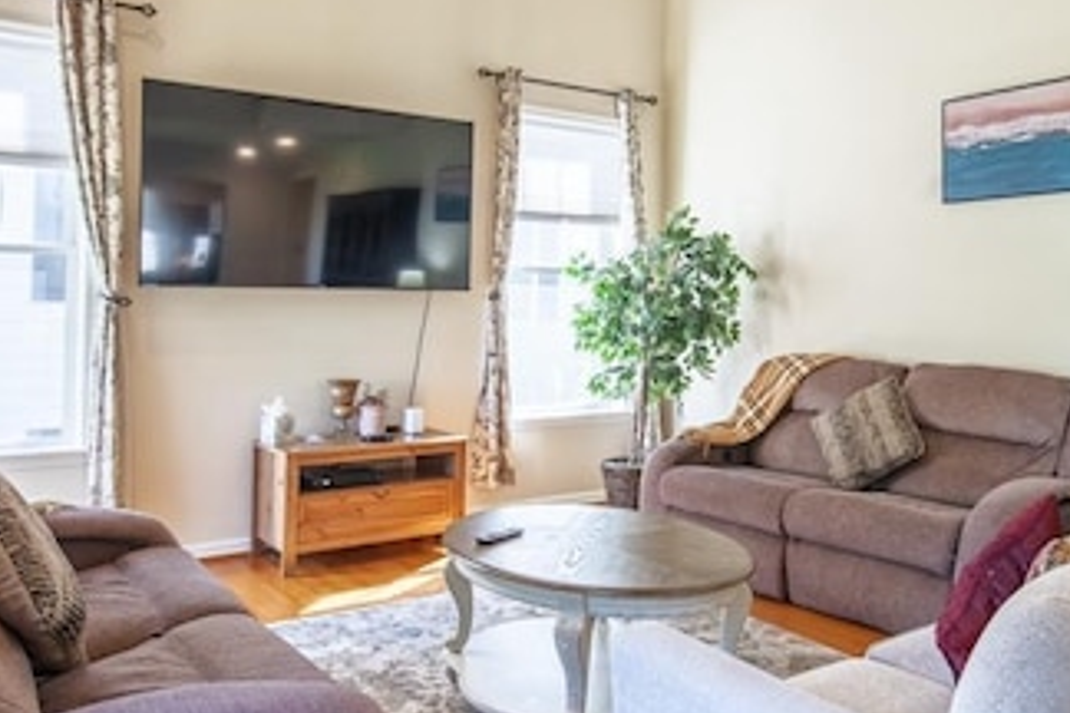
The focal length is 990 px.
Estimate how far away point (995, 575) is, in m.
1.953
